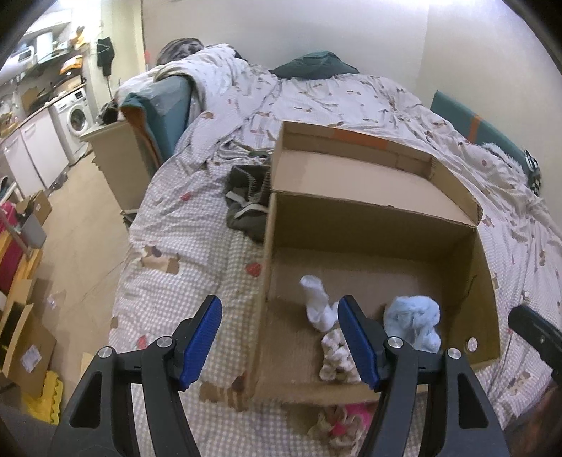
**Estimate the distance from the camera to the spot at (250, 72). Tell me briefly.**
Estimated at 37.7 in.

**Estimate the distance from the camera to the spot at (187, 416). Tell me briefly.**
Estimated at 6.0 in.

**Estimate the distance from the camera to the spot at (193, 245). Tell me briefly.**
Estimated at 12.3 in.

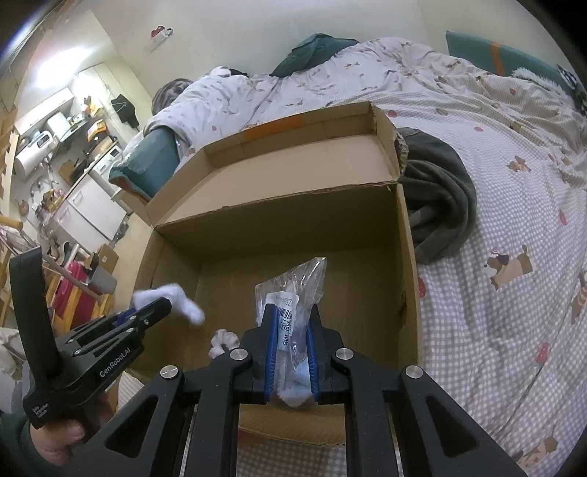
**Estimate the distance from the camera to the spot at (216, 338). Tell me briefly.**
Estimated at 9.7 in.

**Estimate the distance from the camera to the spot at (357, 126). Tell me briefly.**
Estimated at 10.7 in.

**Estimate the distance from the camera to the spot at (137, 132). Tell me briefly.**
Estimated at 91.7 in.

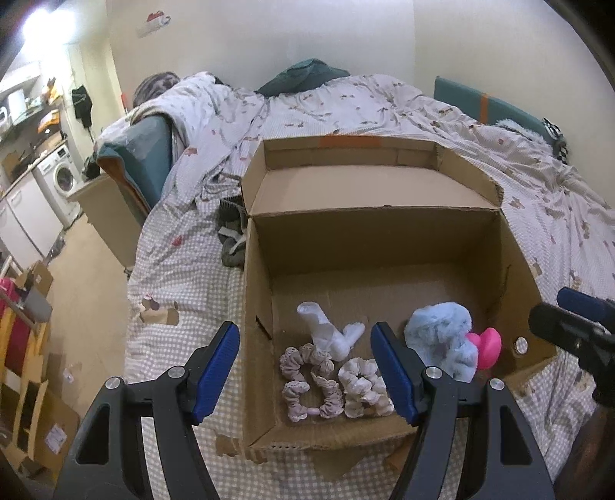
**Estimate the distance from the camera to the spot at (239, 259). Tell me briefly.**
Estimated at 12.6 in.

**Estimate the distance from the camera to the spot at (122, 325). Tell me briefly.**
Estimated at 31.5 in.

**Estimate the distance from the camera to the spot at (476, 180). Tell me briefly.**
Estimated at 9.5 in.

